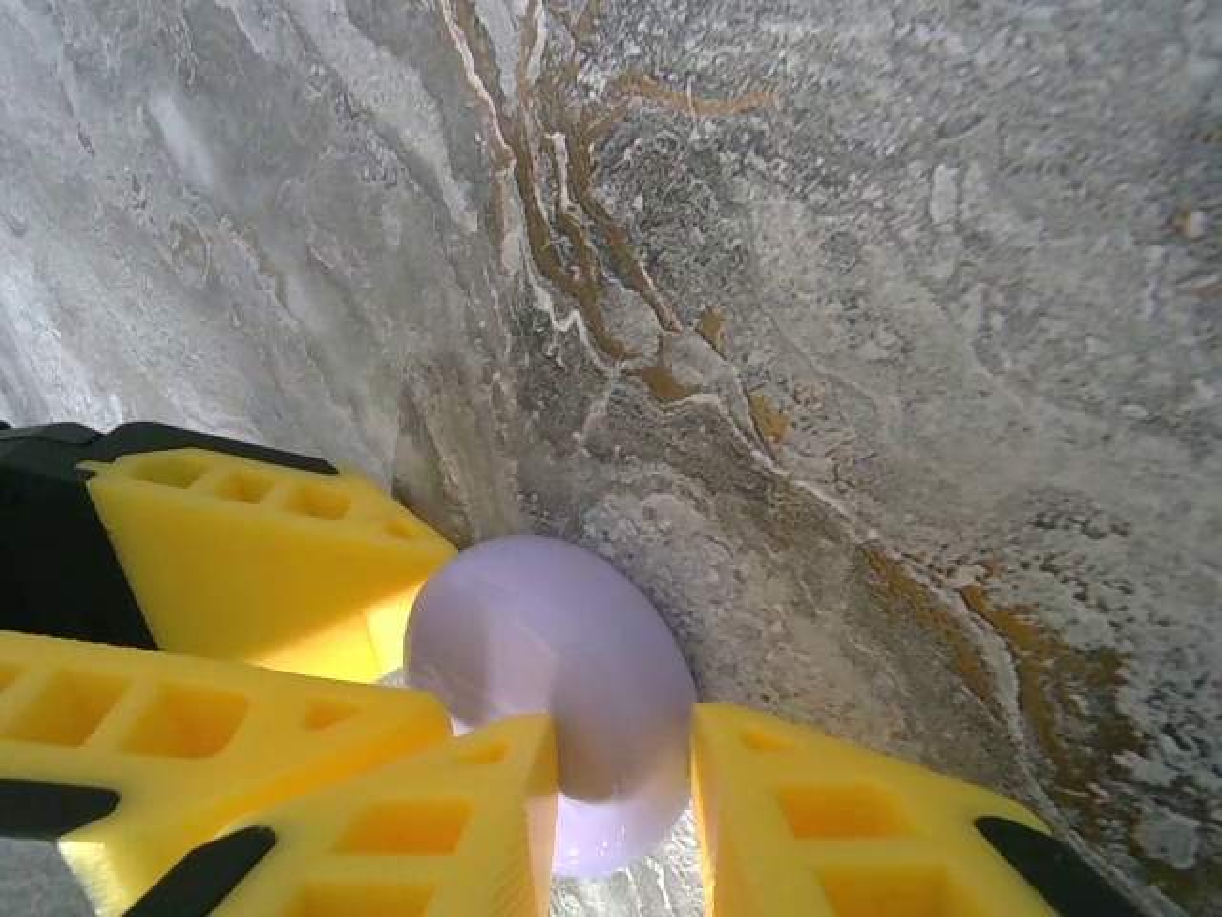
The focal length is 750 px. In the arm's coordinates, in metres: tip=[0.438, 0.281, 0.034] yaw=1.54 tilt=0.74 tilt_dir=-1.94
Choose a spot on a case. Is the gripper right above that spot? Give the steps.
Case: at (545, 650)
Going straight down, the gripper lands at: (622, 741)
Error right in the picture ≈ -0.011 m
Error up in the picture ≈ 0.010 m
Picture right, in the arm's axes = (cos(yaw), sin(yaw)) = (cos(1.54), sin(1.54)) = (0.031, 1.000)
Picture up, in the arm's axes = (-sin(yaw), cos(yaw)) = (-1.000, 0.031)
Move = error right · picture right + error up · picture up = -0.011 · (0.031, 1.000) + 0.010 · (-1.000, 0.031) = (-0.010, -0.011) m
Target = tip + move = (0.438, 0.281) + (-0.010, -0.011) = (0.428, 0.270) m
Distance to move = √((-0.010)² + (-0.011)²) = 0.015 m
Lined up (within 0.02 m)? 0.015 < 0.02, so yes
